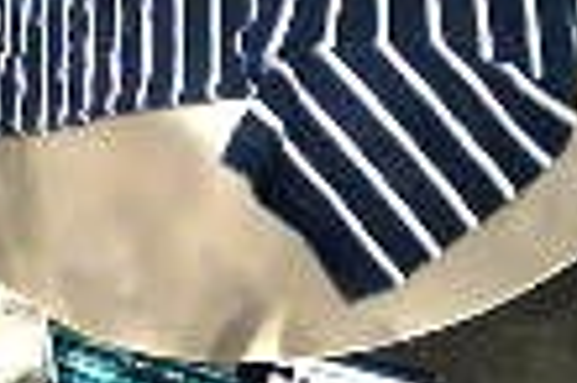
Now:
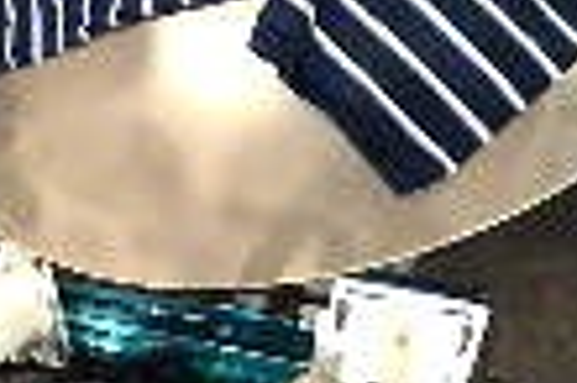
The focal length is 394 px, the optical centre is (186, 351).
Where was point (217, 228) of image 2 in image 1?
[189, 310]
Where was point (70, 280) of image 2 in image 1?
[62, 330]
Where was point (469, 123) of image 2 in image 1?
[421, 238]
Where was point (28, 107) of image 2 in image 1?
[30, 174]
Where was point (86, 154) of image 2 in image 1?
[79, 225]
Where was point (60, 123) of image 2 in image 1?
[57, 193]
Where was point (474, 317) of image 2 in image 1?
out of view
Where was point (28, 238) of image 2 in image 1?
[24, 290]
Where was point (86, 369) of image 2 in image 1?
out of view
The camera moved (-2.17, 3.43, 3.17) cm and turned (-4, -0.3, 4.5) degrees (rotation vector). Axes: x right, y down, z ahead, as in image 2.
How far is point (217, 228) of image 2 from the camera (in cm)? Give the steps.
In image 1: (189, 310)
Lens distortion: small
Corrected for the turn = (189, 310) rotated by (4, 0.3, -4.5) degrees = (187, 282)
Disparity in y = 282 - 228 = 54 px
Pixels from centre = 282 - 351 = -69 px
Depth = (focal length * move down - pixels from centre * move ahead) / disparity = (394 * 3.43 - (-69) * 3.17) / 54 = (1351.42 - (-218.73)) / 54 = 1570.15 / 54 = 29.1 cm
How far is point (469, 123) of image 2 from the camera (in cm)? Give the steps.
In image 1: (421, 238)
Lens distortion: too large to triangulate
Estimated depth ≈ 16.7 cm
